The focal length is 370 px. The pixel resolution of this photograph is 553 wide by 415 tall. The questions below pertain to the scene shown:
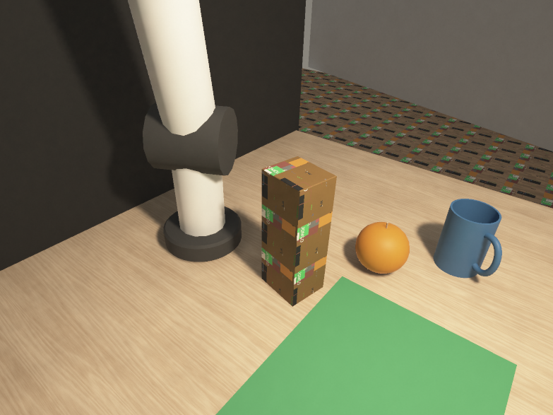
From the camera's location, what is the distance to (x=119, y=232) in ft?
2.225

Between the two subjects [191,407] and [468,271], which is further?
[468,271]

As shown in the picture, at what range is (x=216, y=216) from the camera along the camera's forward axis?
0.612 meters

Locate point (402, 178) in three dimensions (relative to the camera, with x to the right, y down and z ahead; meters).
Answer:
(0.300, -0.069, 0.877)

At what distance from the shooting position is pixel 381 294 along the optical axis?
563 millimetres

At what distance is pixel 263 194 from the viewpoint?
1.627 ft

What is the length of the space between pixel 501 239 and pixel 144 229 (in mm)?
664

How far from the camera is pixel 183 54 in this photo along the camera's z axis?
1.432 feet

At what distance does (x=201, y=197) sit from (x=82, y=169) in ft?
0.754

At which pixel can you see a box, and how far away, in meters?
(295, 227), 0.464 meters

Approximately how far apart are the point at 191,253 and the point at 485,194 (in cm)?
64.9

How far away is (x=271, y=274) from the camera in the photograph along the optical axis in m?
0.555

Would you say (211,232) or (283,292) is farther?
(211,232)

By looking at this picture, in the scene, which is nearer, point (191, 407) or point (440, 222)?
point (191, 407)

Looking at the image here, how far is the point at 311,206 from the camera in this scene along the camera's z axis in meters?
0.459

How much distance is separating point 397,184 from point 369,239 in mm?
328

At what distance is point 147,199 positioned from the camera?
768 millimetres

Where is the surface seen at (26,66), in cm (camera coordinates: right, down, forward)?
(-35.1, -19.8, 51.6)

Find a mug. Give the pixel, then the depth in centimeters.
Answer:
[468, 239], 55.8 centimeters
